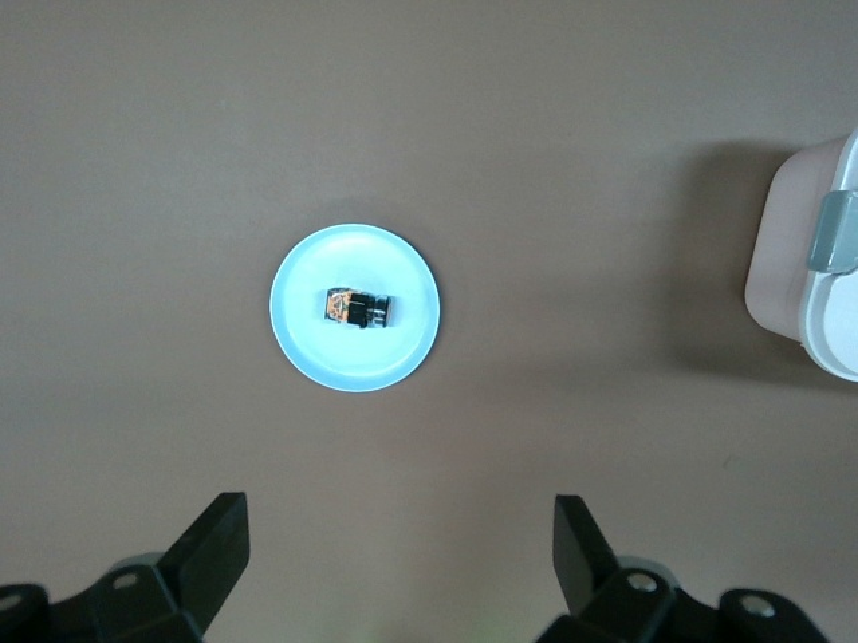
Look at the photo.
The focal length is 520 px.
> How wide should I open the fingers to get around the light blue plate? Answer in a sentence.
The light blue plate is approximately 0.186 m in width.
> From this vantage point, how far off is the light blue plate? Answer in a sentence.
The image puts the light blue plate at a depth of 0.593 m.
